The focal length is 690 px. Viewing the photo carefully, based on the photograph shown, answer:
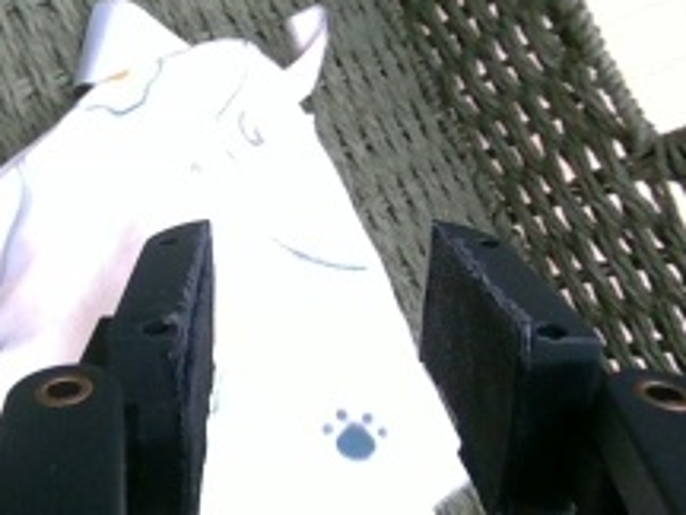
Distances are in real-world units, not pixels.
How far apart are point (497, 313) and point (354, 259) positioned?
127mm

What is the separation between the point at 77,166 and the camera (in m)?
0.175

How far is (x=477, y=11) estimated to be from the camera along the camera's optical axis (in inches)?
9.09

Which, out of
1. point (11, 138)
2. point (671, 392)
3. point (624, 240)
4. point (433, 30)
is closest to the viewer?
point (671, 392)

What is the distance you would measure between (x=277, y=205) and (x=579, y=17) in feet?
0.335

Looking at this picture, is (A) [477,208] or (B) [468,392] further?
(A) [477,208]

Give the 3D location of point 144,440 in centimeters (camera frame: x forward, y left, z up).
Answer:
(7.3, 2.2, -2.0)

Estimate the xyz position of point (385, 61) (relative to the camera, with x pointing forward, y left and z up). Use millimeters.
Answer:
(255, -15, 72)

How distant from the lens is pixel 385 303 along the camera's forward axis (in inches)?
8.31

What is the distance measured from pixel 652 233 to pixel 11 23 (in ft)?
0.664

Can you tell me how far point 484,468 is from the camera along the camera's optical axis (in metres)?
0.086

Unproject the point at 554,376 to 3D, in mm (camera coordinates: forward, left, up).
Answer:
(76, -22, -13)

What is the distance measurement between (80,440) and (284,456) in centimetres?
13.3

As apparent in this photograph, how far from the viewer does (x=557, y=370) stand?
0.076 meters

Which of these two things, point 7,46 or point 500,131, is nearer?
point 7,46

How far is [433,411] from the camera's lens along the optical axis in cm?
21.0

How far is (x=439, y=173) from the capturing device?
25.5 cm

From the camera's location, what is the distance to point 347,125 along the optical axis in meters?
0.241

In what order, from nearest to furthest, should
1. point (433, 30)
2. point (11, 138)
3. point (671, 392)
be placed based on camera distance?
point (671, 392) → point (11, 138) → point (433, 30)

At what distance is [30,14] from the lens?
0.642 ft

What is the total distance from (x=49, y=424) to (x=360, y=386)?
0.476 feet

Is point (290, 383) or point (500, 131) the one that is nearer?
point (290, 383)

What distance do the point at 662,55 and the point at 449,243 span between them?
294 millimetres
